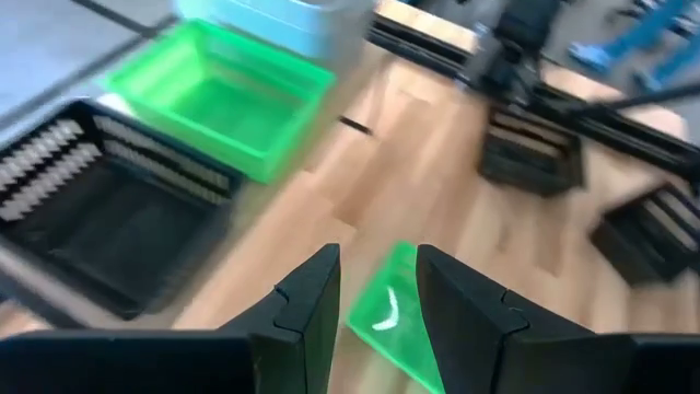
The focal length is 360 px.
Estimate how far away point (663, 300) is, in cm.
46.7
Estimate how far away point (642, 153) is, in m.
0.608
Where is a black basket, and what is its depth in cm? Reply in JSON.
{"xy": [645, 236], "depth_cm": 48.5}
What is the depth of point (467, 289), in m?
0.075
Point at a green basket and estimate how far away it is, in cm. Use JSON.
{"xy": [222, 91], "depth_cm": 36.1}
